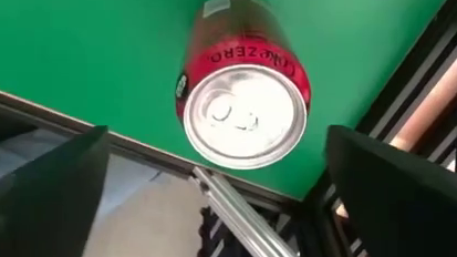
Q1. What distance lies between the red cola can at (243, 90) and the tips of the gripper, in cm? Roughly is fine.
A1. 5 centimetres.

